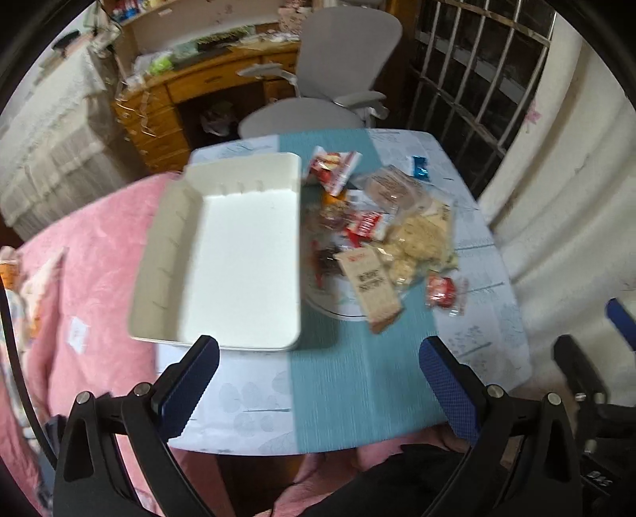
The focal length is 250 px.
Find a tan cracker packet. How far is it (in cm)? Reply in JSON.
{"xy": [376, 286], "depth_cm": 35.5}
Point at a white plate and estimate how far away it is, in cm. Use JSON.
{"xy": [342, 306], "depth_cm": 36.1}
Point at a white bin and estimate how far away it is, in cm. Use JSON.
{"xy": [239, 255], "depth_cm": 39.8}
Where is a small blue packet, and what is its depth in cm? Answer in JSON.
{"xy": [420, 168], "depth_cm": 46.8}
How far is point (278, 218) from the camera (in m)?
0.427
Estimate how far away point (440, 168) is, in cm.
50.1
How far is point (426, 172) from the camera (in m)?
0.466
